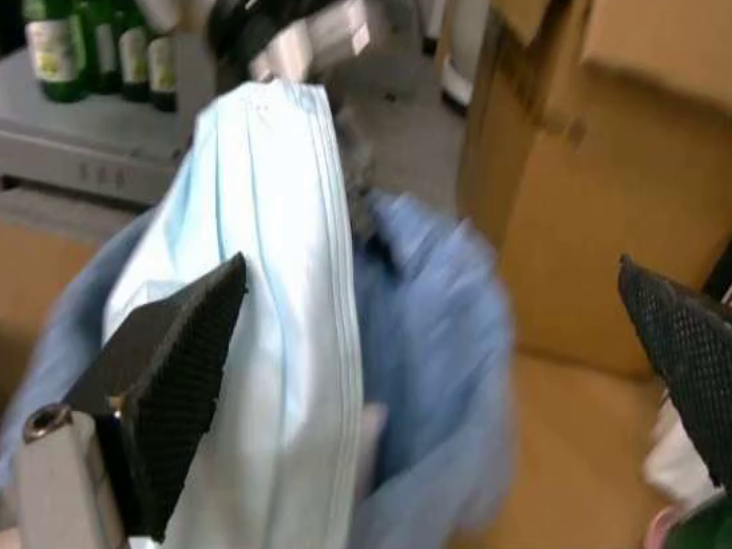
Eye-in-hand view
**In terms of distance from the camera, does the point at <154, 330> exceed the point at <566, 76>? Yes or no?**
no

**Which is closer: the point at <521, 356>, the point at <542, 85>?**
the point at <542, 85>

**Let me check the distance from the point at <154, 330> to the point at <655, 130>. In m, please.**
0.68 m

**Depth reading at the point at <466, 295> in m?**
0.28 m

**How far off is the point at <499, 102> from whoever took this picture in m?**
0.76 m

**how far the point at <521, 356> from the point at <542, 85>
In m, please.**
0.36 m

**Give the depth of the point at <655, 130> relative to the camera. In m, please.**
0.58 m

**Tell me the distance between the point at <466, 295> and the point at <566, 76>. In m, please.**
0.41 m

